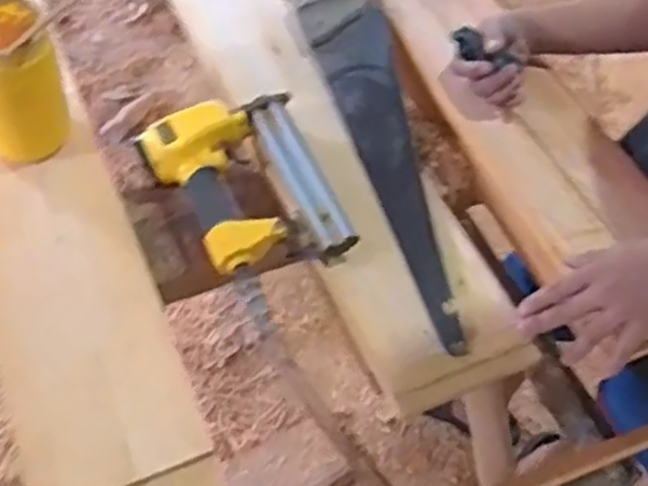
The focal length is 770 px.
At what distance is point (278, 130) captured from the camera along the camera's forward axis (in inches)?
31.40

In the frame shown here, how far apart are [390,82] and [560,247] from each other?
0.277m

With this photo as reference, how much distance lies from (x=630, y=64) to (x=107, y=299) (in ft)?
6.159

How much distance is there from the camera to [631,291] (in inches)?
26.31

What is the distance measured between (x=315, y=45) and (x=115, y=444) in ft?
1.688

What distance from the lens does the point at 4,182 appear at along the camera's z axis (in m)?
0.800

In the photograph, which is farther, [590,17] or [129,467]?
[590,17]

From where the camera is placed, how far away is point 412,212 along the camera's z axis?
0.792 meters

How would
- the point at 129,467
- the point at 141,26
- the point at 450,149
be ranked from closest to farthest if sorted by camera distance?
the point at 129,467 < the point at 450,149 < the point at 141,26

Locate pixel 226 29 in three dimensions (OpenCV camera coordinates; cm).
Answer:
(-12.3, -27.1, 97.2)

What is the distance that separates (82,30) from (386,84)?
151.9 centimetres

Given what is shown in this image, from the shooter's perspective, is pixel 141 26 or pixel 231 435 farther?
pixel 141 26

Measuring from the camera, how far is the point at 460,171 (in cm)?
87.3

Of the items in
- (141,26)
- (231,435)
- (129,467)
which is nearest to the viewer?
(129,467)

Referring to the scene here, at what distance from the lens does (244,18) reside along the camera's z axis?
0.971 m

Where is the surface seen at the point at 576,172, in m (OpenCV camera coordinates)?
(0.271, -0.075, 0.819)

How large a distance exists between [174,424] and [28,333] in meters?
0.174

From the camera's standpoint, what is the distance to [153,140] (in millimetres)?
805

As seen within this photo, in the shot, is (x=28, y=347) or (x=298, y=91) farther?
(x=298, y=91)

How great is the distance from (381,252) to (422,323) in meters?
0.084

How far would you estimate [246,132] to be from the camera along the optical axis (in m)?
0.845

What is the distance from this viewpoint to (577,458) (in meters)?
0.738

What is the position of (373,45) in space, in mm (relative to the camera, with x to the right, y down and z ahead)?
(60, -237, 917)
